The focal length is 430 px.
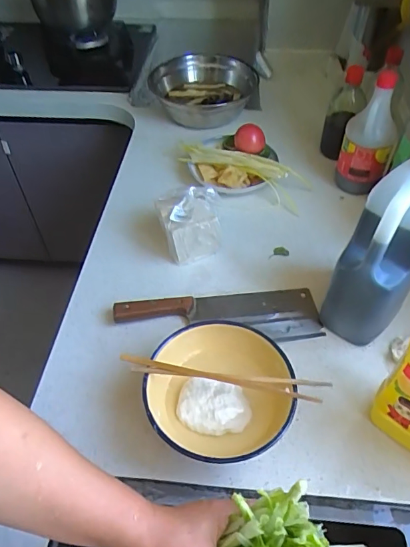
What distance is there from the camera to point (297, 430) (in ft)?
1.738

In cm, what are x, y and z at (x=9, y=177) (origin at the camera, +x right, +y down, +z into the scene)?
(-70.5, -34.7, 155.6)

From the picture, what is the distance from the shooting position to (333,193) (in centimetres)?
83.9

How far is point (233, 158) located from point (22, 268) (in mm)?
1280

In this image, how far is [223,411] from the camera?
19.98 inches

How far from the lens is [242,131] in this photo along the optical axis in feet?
2.832

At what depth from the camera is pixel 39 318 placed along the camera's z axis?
1.867 metres

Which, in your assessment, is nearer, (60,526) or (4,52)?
(60,526)

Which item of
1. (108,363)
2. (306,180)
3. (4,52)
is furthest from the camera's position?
(4,52)

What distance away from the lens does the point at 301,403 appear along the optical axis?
545 millimetres

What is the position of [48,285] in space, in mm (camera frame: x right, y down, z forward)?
(-652, 51, 1795)

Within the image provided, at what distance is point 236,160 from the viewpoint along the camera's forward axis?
832 millimetres

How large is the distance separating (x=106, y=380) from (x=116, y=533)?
0.249m

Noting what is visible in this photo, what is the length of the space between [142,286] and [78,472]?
353mm

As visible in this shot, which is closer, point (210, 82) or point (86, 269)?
point (86, 269)

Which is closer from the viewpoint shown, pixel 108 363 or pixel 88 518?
pixel 88 518

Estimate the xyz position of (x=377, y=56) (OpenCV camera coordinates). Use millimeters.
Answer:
(439, -552, 1096)

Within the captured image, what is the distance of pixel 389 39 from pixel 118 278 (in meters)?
0.937

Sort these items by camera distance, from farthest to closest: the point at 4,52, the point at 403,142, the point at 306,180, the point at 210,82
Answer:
the point at 4,52, the point at 210,82, the point at 306,180, the point at 403,142

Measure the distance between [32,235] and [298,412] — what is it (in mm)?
1432

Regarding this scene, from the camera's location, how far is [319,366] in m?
0.591

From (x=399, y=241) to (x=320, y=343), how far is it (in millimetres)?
187

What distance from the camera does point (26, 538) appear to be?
1.511ft
